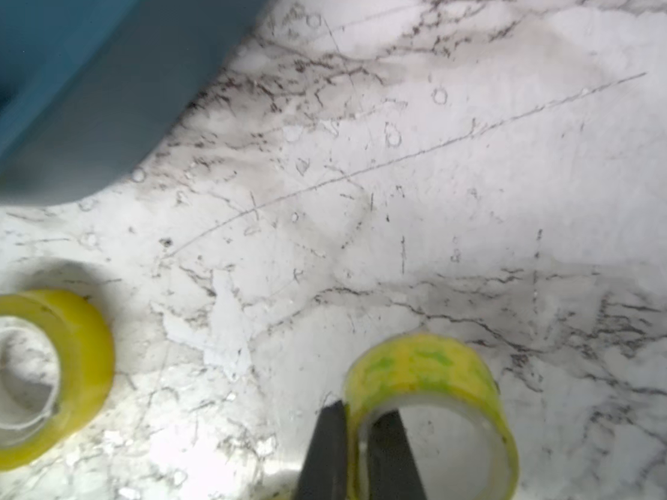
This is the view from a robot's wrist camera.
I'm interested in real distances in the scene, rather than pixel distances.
Input: How far from point (625, 43) is point (592, 443)?
Output: 0.133 meters
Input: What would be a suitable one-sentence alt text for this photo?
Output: Two yellow rolls of tape and part of a blue object rest on a white marble-patterned surface, with dark gripper fingers at the bottom edge.
Input: Find the depth of point (134, 451).
Output: 0.148 meters
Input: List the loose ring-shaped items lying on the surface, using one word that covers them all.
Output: Tape
Input: Given 0.06 meters, is the point at (144, 40) nearer the camera than that? Answer yes or no.
Output: no
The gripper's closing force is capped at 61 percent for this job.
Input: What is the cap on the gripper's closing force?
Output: The closing force is capped at 61 percent.
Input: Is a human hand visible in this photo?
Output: No, there is no human hand in view.
Input: Report the depth value at point (661, 133).
Output: 0.136 meters
